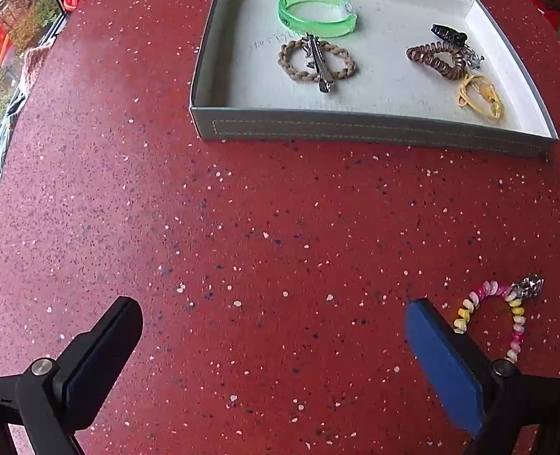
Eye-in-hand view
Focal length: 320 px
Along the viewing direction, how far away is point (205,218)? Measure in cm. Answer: roughly 19.1cm
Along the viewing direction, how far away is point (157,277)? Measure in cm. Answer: roughly 17.9cm
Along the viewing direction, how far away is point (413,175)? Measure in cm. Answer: roughly 20.5cm
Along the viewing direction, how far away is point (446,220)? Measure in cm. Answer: roughly 19.5cm
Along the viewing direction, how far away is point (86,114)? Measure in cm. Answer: roughly 21.6cm
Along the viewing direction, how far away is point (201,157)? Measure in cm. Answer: roughly 20.5cm
